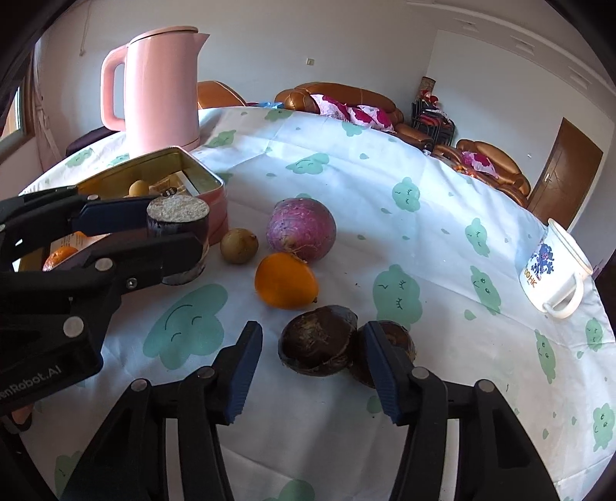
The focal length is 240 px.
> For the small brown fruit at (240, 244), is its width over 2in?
No
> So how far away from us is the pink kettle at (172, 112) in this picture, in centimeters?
26.1cm
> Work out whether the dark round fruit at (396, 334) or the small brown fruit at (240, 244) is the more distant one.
The small brown fruit
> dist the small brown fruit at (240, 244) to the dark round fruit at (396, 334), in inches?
4.7in
